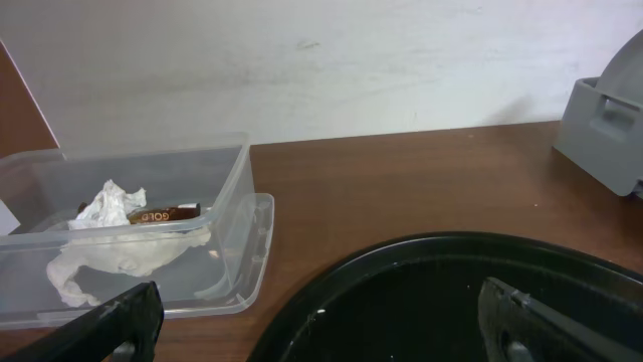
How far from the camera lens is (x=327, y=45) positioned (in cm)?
54.9

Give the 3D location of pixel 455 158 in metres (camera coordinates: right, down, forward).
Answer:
(0.210, -0.038, 0.514)

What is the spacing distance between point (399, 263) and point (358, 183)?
0.172 meters

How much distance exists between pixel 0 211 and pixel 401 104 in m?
0.594

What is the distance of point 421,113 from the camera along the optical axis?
1.979 ft

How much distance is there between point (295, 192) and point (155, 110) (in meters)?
0.344

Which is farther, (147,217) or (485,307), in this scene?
(147,217)

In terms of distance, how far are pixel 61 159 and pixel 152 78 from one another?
0.754ft

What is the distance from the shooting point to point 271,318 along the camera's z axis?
0.959ft

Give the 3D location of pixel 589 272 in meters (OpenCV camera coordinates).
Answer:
(0.233, 0.079, 0.282)

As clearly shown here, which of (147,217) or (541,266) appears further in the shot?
(147,217)

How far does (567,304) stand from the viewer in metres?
0.272

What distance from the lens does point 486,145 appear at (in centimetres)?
54.2

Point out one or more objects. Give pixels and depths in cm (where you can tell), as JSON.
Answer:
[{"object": "tub", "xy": [236, 201]}, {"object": "round tray", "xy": [453, 292], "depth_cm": 29.5}]

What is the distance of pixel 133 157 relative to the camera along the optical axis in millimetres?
411

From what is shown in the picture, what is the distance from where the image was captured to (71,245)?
27.1cm

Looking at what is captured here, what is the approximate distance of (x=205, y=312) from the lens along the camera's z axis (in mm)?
299

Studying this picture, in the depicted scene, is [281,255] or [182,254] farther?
[281,255]
